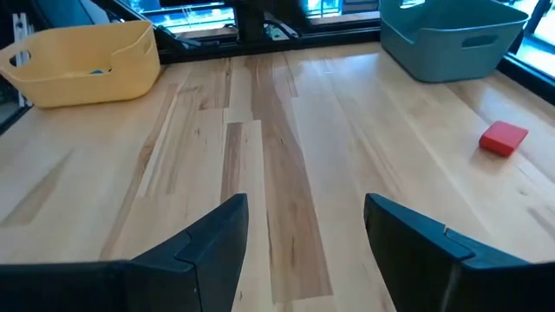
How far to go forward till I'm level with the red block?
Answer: about 17.4 centimetres
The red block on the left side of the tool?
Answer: no
